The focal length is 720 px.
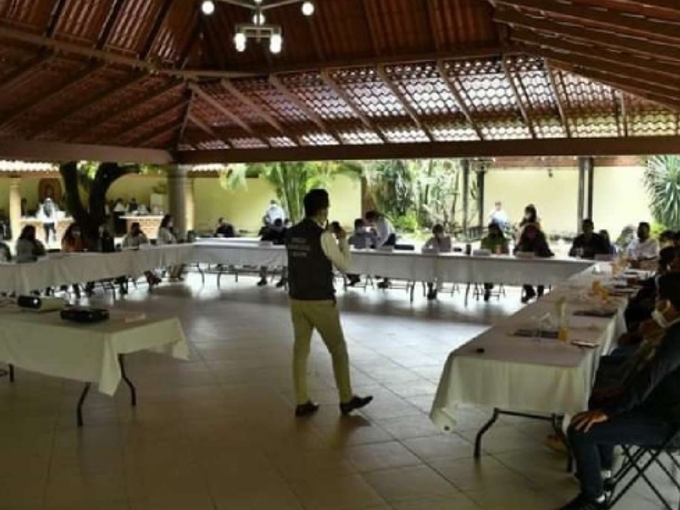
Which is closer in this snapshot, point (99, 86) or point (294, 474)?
point (294, 474)

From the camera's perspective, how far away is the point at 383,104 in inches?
464

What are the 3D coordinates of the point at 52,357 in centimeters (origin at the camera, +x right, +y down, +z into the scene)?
(-205, 73, 509)

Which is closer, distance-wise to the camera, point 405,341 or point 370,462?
point 370,462

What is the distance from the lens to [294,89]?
11714mm

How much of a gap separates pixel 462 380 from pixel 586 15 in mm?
3335

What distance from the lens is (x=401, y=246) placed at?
1153cm

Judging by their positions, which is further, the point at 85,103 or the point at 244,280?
the point at 244,280

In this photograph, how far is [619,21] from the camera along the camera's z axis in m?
5.50

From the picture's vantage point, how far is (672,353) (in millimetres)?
3435

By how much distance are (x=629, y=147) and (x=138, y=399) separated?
822 centimetres

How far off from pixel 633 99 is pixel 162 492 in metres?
8.82

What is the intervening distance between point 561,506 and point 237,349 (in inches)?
176

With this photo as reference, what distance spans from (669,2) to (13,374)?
19.8 feet

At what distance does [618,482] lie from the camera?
396cm

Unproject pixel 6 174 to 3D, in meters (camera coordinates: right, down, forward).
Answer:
(-9.57, -2.31, 20.56)

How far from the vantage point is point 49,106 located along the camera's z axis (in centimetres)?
1108

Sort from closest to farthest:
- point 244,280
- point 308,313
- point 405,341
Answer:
point 308,313, point 405,341, point 244,280

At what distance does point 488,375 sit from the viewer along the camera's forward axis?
13.2 ft

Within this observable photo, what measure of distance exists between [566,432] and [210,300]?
7993 mm

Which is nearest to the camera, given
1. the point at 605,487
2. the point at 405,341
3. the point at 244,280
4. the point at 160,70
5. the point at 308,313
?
the point at 605,487

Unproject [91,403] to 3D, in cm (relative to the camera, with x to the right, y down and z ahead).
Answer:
(-197, 118, 567)

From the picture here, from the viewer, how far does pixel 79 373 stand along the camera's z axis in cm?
494
